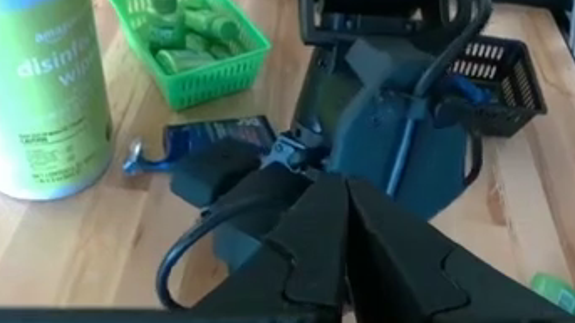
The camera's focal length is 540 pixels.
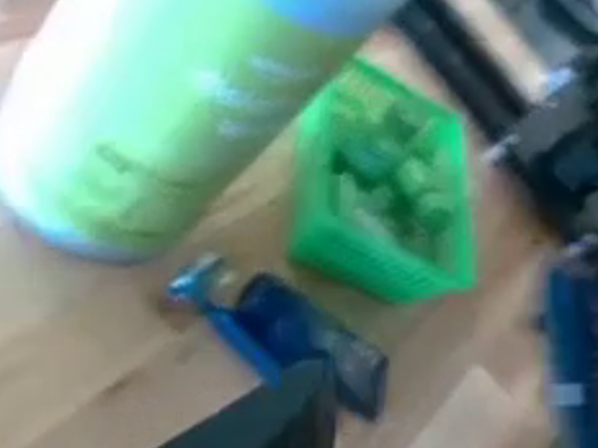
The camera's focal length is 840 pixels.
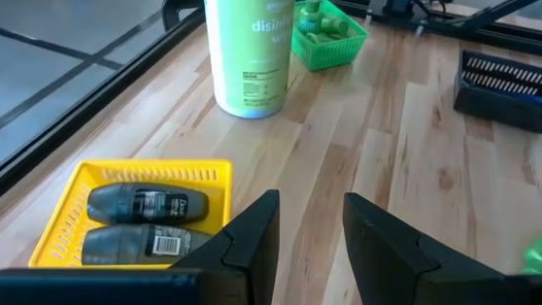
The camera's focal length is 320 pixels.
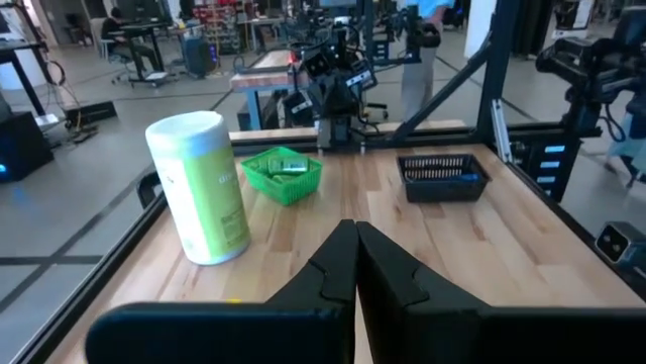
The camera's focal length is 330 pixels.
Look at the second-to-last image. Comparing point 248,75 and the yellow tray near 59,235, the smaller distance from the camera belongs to the yellow tray near 59,235.
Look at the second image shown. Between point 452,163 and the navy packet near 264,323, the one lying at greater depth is point 452,163.
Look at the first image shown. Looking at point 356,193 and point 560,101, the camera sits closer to point 356,193.
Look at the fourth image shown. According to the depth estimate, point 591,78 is 74 centimetres from the camera.
